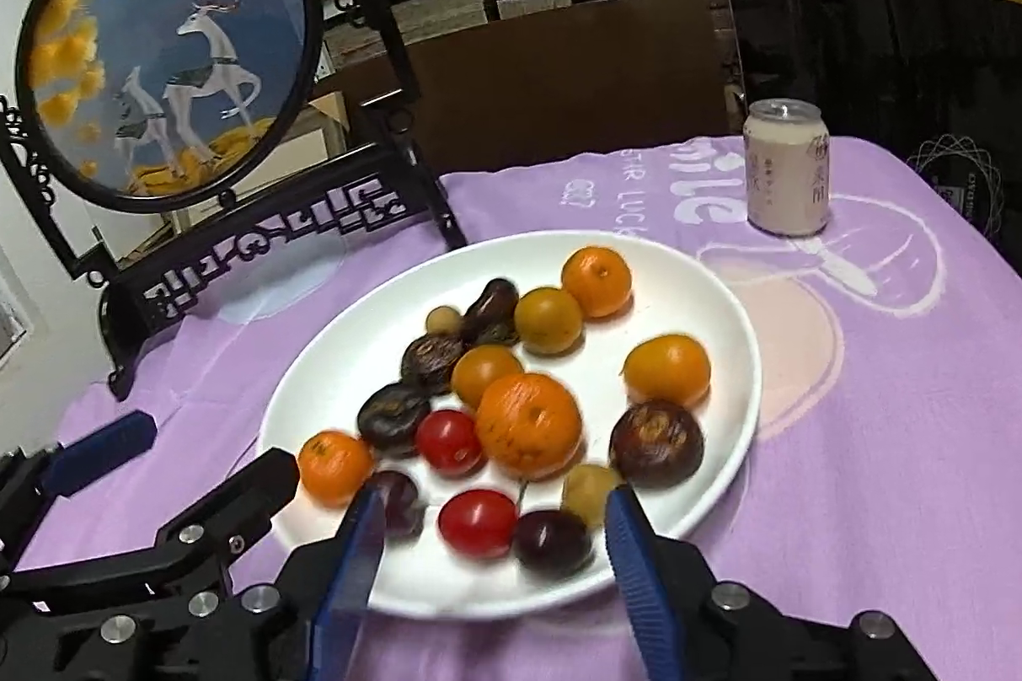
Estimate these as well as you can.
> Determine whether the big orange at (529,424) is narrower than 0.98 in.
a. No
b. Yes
a.
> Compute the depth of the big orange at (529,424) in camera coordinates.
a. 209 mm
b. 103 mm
a.
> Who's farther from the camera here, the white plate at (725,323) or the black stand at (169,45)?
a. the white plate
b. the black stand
b.
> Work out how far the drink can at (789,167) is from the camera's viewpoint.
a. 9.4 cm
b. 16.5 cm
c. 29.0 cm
c.
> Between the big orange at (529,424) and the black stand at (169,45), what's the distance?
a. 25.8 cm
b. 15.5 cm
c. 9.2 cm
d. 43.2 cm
d.
